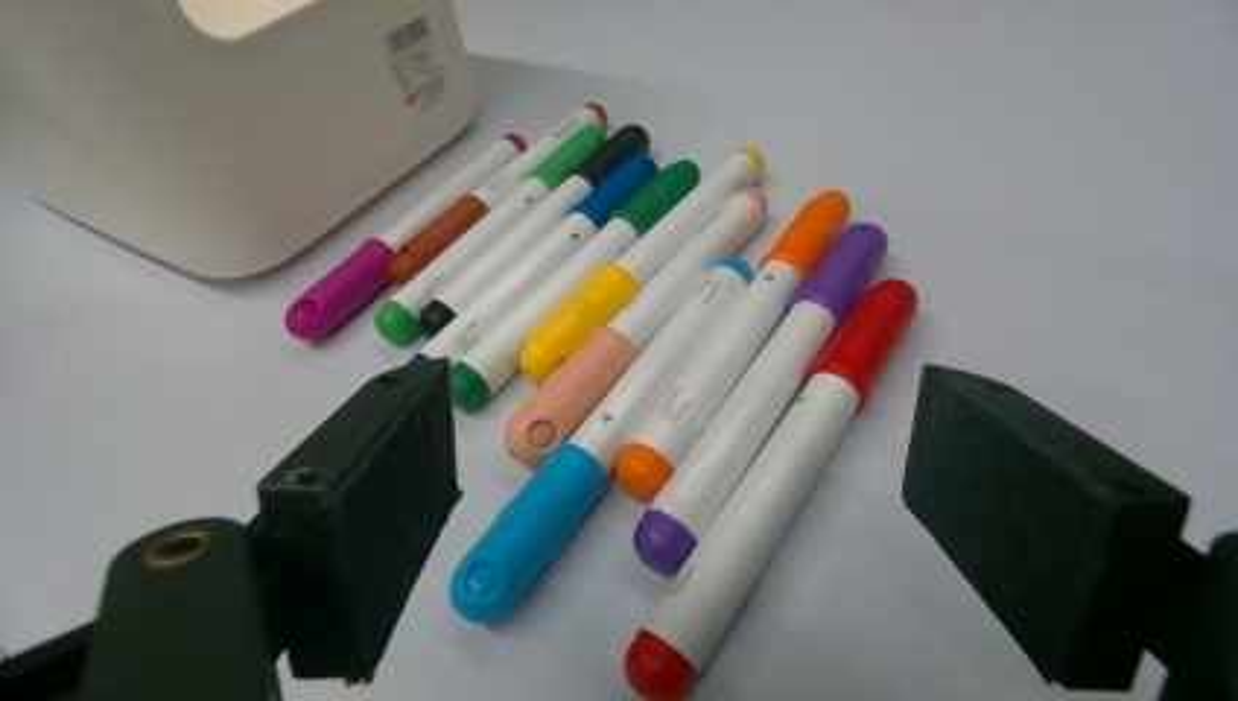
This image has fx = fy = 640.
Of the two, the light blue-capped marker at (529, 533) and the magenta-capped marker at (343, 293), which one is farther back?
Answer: magenta-capped marker
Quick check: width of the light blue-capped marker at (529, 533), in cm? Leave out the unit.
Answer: 1.8
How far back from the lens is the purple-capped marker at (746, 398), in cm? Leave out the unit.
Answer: 17.7
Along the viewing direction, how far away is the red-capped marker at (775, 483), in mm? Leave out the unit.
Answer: 158
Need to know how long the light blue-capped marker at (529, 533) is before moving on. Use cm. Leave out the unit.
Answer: 4.9
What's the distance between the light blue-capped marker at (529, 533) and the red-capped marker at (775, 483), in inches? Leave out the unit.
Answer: 2.4
